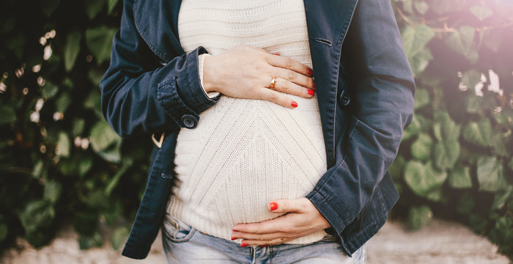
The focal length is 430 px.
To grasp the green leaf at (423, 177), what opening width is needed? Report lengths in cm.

7.8

